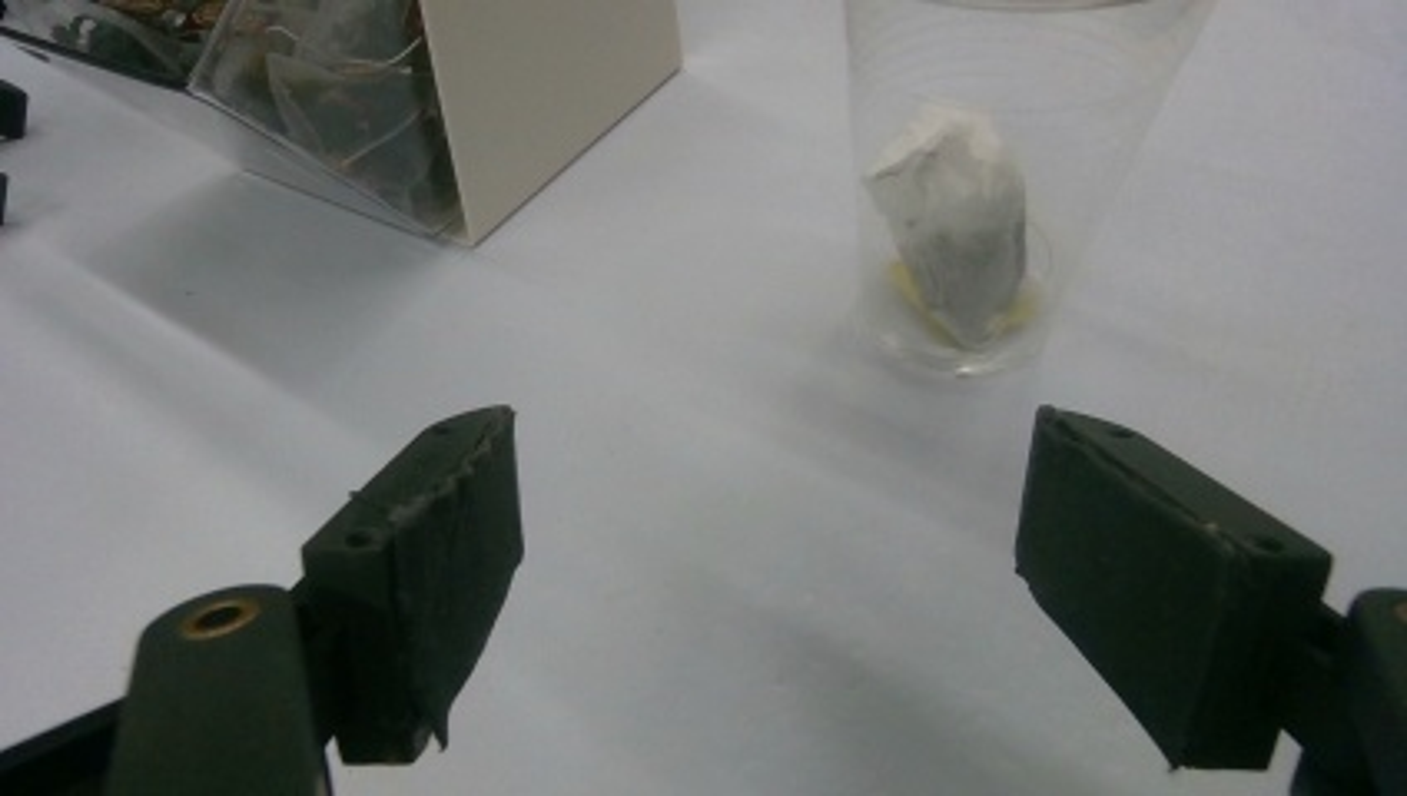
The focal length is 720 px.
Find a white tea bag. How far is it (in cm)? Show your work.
Location: (954, 223)
Endpoints: (897, 253), (1024, 189)
Size in the image = √((1024 - 897)² + (253 - 189)²) = 142 px
True size ≈ 2.9 cm
Distance from the camera = focal length × true size / size in the image = 720 × 2.9 / 142 = 14.7 cm
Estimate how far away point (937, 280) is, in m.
0.161
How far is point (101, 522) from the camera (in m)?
0.179
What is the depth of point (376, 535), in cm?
6.7
